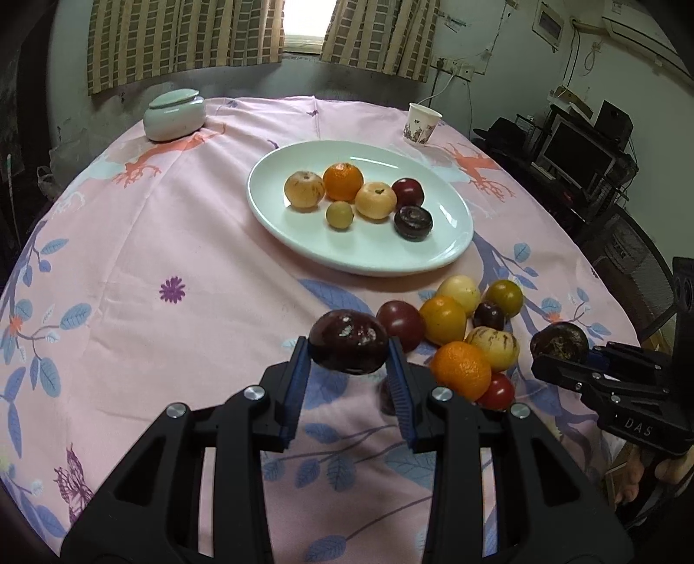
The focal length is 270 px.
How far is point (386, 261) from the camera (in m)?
0.25
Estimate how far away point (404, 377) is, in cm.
9.0
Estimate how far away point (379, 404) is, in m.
0.16
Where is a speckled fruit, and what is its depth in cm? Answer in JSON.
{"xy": [401, 320], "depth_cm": 17.3}
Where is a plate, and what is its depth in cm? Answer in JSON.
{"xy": [369, 247], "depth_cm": 25.5}
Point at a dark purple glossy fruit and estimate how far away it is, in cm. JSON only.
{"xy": [348, 341], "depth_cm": 10.2}
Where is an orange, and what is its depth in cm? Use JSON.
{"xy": [459, 367], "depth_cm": 14.9}
